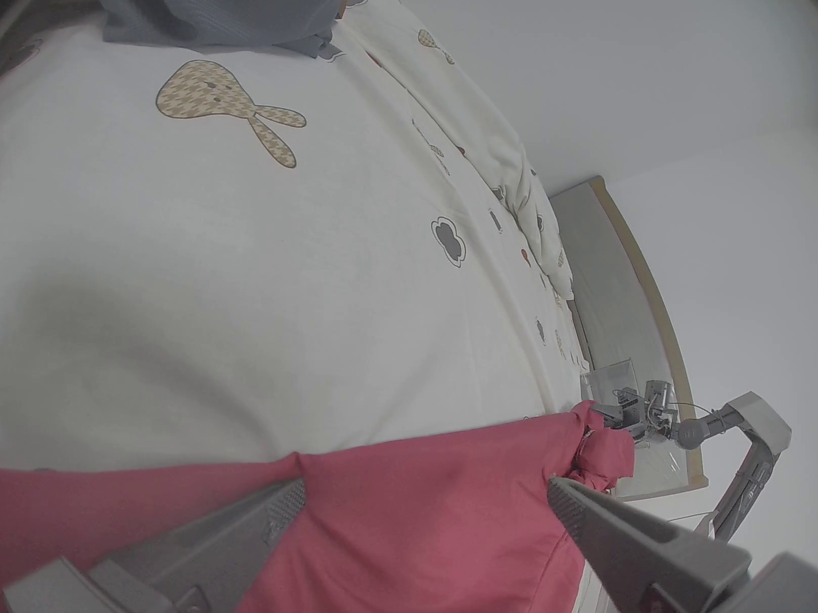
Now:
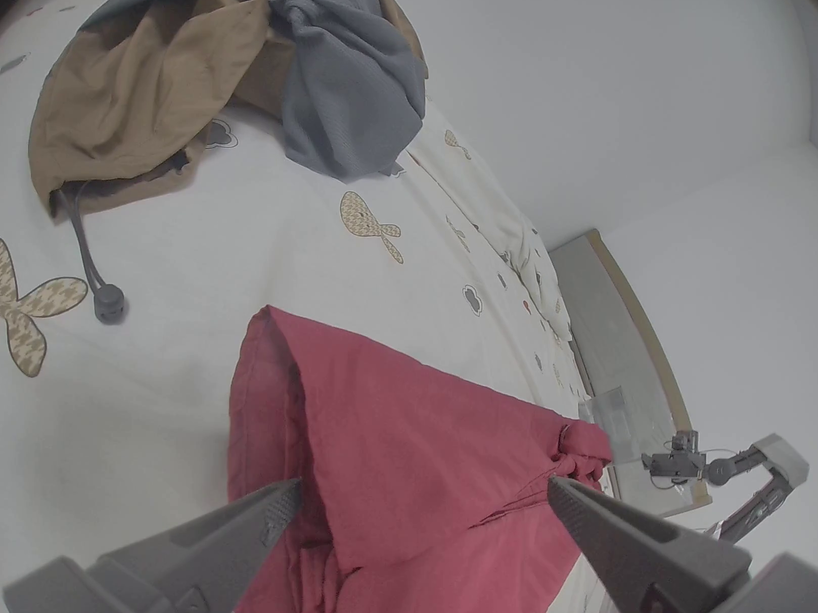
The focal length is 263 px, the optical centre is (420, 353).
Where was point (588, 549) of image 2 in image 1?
on the gripper
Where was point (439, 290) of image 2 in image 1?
[378, 219]
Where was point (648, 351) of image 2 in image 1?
[653, 315]
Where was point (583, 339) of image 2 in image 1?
[582, 297]
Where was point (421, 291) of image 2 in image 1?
[330, 218]
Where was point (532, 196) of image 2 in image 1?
[531, 132]
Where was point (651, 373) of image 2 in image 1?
[655, 340]
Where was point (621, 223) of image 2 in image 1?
[628, 172]
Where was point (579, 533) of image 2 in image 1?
on the gripper
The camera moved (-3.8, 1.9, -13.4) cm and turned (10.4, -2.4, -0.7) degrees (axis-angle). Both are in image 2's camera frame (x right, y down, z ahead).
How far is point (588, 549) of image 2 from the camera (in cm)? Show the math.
In image 1: it moves with the camera, so can't triangulate
Depth by eye ≈ 6.3 cm
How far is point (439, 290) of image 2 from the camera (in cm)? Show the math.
In image 1: (378, 219)
Lens distortion: too large to triangulate
Depth by eye ≈ 29.0 cm
